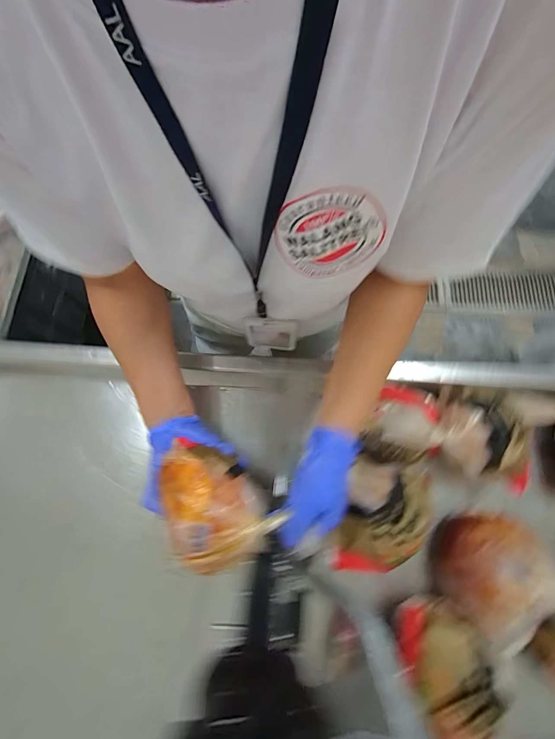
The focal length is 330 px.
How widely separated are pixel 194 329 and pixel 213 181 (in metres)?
0.56

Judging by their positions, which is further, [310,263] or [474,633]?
[474,633]

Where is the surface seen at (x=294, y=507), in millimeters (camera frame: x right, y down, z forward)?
(17, 138, 339)

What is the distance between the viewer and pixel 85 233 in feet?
0.95

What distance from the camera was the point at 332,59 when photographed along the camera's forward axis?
0.493 feet

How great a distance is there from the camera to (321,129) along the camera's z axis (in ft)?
0.57

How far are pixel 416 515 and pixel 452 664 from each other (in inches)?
6.41

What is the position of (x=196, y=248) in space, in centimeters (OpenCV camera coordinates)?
(-6.5, -9.7, 26.6)

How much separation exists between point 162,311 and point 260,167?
0.27 metres

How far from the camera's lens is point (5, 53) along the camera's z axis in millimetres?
161

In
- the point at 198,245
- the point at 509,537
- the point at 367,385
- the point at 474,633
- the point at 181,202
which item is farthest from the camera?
the point at 509,537

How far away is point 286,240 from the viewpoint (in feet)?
0.83

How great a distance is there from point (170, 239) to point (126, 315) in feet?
0.59

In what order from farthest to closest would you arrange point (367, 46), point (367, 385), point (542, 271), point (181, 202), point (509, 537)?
point (542, 271)
point (509, 537)
point (367, 385)
point (181, 202)
point (367, 46)

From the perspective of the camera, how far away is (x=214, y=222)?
0.795 ft

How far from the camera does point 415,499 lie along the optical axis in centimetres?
42.1

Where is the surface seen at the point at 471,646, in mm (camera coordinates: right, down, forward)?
(220, 314, 386)

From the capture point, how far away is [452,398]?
46.9 cm

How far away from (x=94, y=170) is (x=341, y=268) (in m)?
0.19

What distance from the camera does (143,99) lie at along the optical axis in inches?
6.64

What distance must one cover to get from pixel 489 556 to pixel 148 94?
56.1 cm

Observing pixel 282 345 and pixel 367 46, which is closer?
pixel 367 46

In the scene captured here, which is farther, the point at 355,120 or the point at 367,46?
the point at 355,120
